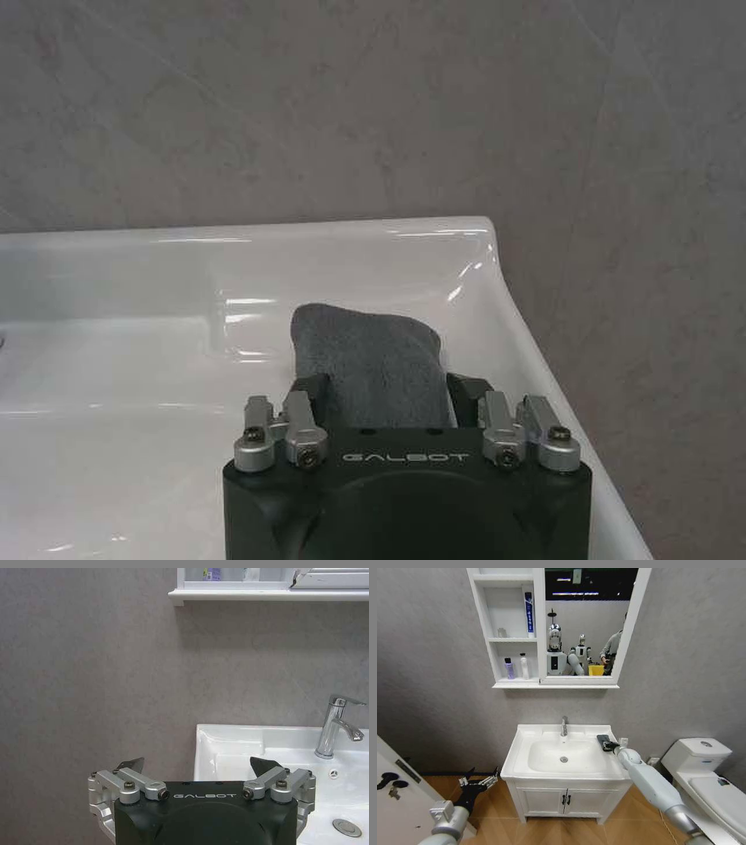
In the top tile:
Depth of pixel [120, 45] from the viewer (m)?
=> 0.30 metres
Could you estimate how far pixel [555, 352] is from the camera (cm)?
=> 45 centimetres
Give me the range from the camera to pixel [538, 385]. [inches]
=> 10 inches
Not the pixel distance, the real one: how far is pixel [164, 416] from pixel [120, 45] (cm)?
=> 24 centimetres
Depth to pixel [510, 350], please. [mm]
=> 275 millimetres
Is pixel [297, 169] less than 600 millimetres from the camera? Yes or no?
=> Yes
